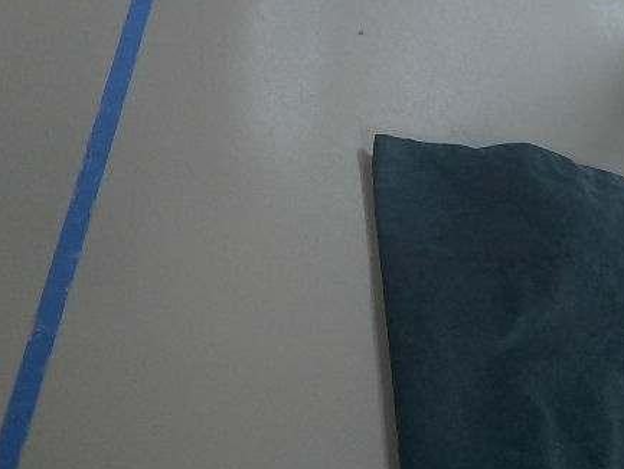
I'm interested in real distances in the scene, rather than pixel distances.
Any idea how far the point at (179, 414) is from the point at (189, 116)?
about 14.4 cm
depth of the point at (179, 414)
about 29.7 cm
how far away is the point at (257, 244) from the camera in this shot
about 33.2 cm
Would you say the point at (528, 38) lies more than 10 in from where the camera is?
yes
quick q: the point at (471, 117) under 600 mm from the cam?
yes
